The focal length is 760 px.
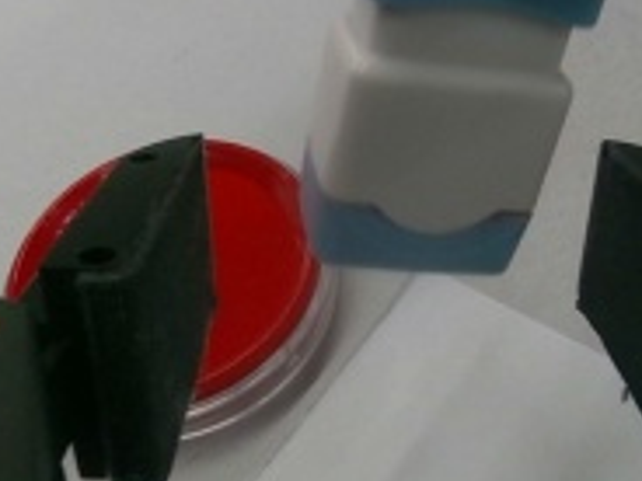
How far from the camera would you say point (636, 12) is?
0.226 meters

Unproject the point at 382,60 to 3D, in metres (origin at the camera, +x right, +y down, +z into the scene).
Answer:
(0.007, -0.022, 0.092)

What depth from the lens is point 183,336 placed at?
9.8 centimetres

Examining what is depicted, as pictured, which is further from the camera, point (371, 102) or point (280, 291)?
point (280, 291)

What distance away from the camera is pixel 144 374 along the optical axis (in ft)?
0.273

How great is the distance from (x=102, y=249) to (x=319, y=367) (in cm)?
9.3

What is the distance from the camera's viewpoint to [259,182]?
190 mm

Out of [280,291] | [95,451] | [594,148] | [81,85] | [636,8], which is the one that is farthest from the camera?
[81,85]

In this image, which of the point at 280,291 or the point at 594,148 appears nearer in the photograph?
the point at 280,291

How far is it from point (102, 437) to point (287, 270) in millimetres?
91

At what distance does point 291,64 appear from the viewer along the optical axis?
0.776ft

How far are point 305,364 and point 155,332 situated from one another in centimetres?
8.9

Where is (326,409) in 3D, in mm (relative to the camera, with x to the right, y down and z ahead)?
(1, 37, 164)

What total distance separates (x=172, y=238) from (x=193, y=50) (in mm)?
167

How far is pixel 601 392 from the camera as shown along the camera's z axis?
156 mm

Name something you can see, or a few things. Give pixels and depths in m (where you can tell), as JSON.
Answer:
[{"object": "block", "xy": [441, 127]}, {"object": "round red dish", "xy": [259, 259], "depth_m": 0.176}]

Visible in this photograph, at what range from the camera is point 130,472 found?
0.283ft

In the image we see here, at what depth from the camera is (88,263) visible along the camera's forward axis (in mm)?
84
